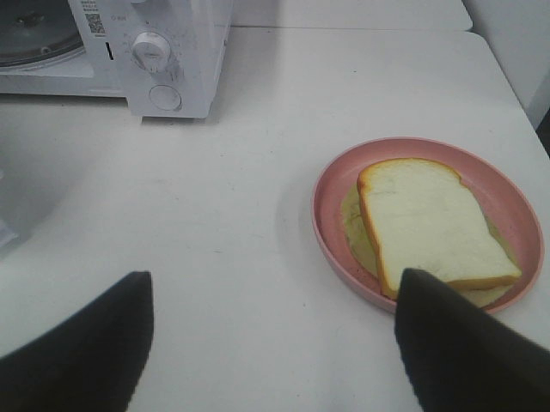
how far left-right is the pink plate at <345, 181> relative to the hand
3.2 inches to the right or so.
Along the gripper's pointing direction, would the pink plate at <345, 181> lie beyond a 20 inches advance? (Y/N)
N
